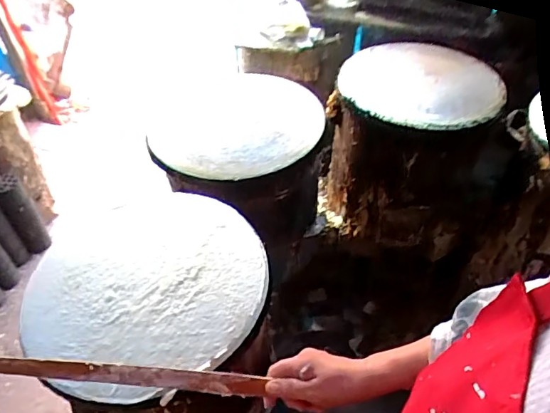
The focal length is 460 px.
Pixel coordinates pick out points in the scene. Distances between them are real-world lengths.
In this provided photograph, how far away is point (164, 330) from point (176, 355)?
0.044m

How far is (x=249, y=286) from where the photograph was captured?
0.725 metres

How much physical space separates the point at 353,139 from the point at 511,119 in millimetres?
424

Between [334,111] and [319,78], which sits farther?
[319,78]

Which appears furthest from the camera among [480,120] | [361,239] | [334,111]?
[361,239]

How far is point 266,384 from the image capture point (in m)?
0.529

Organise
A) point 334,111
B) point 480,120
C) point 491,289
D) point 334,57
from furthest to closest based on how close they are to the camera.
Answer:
point 334,57
point 334,111
point 480,120
point 491,289

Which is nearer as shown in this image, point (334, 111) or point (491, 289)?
point (491, 289)

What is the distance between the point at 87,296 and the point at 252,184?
0.375 m

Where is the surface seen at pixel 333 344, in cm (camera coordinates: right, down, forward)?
(21.3, 50.2, 167.6)

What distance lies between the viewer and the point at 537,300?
28.8 centimetres

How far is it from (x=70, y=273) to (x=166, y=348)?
0.212 meters

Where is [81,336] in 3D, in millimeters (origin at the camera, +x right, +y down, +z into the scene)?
(-281, 189, 667)

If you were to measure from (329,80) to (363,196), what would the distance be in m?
0.565

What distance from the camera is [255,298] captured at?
0.713m

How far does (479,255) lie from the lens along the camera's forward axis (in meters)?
1.349

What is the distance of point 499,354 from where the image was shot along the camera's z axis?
28.8 cm

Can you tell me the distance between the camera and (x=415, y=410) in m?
0.329

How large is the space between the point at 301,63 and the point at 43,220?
1.252m

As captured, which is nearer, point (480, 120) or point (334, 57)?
point (480, 120)

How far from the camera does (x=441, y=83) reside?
120.5 centimetres

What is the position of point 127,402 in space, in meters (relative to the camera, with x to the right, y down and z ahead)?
(-0.196, 0.259, 0.607)

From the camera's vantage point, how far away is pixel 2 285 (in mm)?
1719
